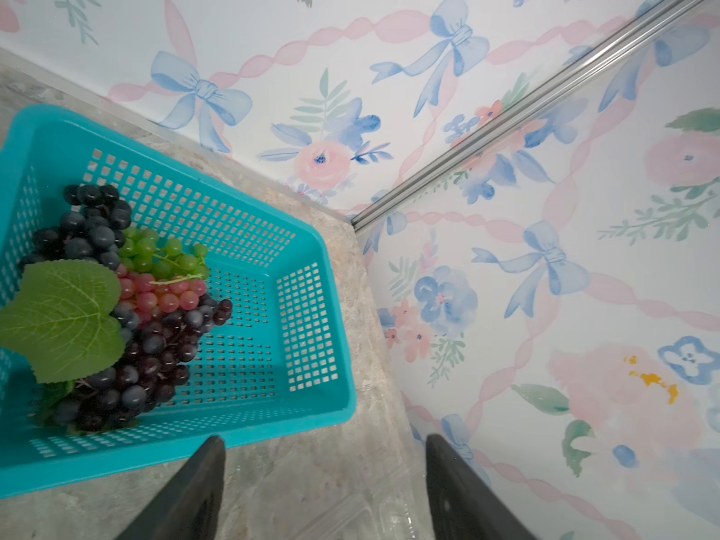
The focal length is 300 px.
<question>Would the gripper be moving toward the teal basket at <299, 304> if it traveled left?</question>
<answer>Yes</answer>
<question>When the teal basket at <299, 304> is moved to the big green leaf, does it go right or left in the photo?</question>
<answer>left</answer>
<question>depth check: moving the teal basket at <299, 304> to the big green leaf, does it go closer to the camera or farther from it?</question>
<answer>closer</answer>
